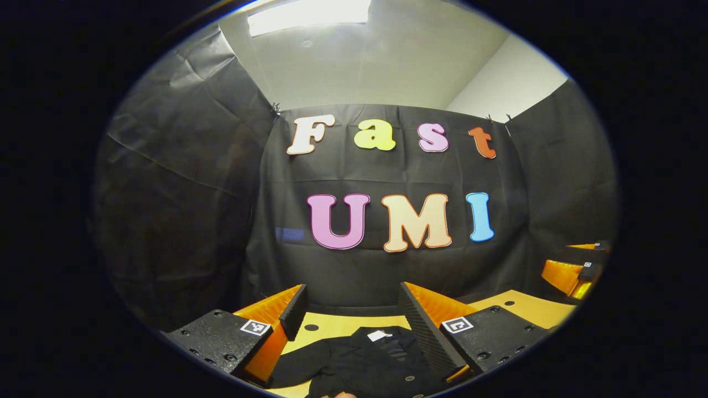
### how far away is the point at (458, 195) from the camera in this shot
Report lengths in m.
Around 0.762 m.

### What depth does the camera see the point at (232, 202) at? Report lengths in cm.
I'd say 67.3 cm.

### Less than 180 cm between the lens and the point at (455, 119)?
yes

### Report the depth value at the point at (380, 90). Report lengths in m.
Its depth is about 1.742 m.

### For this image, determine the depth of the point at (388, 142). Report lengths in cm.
The point at (388, 142) sits about 88.7 cm away.

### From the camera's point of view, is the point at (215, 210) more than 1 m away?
no

